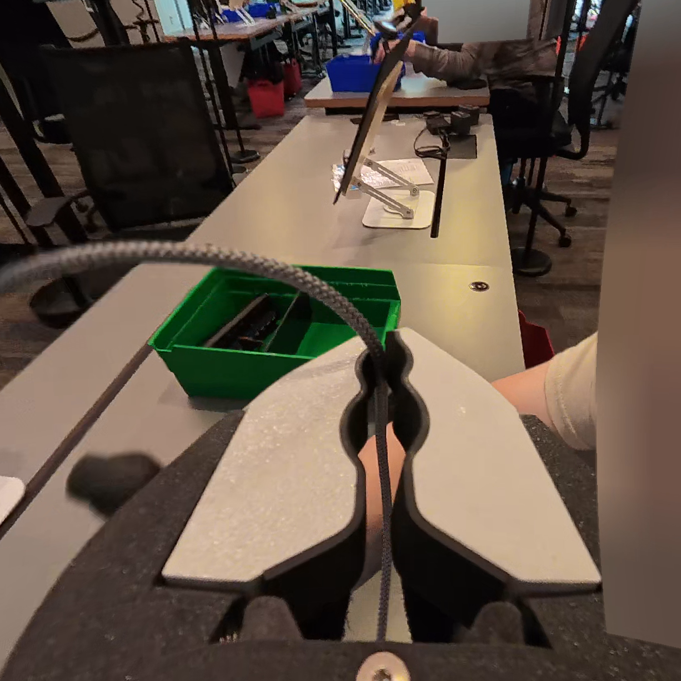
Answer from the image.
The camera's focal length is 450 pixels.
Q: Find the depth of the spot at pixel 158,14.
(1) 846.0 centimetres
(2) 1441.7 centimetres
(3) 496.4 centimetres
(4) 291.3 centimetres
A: 3
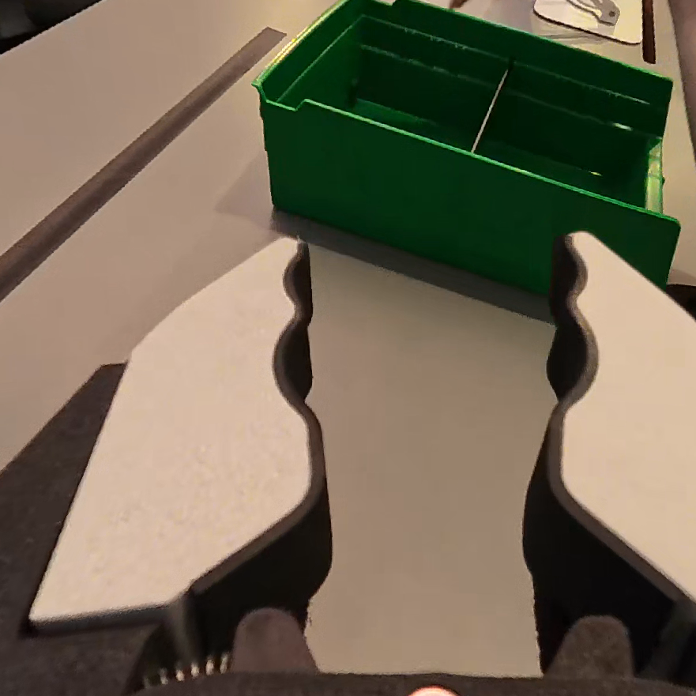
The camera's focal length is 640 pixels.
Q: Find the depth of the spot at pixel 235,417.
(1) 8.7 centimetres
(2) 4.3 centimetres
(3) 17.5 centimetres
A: 1
